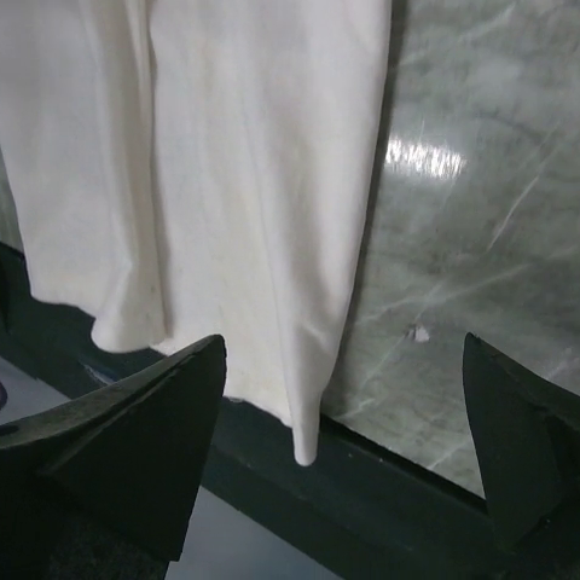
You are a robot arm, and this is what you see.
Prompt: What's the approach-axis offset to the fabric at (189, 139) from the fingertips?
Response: 11.3 cm

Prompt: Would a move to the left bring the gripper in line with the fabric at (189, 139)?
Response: yes

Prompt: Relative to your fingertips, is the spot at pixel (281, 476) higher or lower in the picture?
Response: lower

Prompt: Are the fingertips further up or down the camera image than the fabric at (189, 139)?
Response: down

